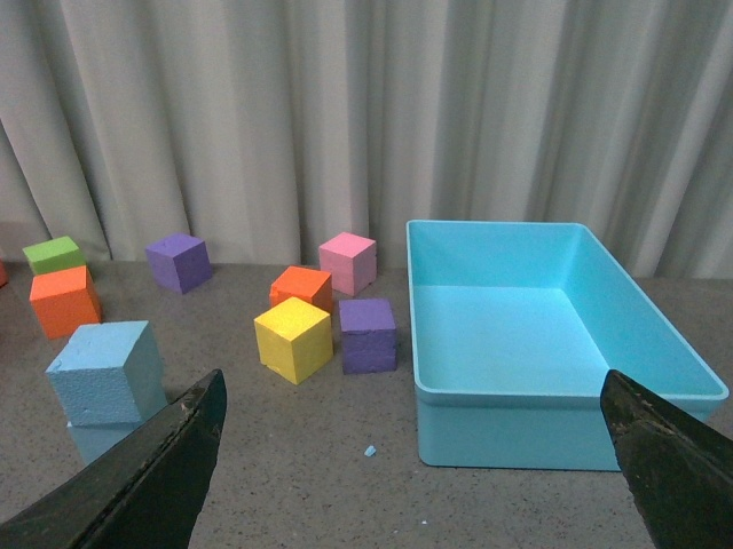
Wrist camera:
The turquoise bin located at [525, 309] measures 28 cm across.
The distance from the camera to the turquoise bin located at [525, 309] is 61 cm.
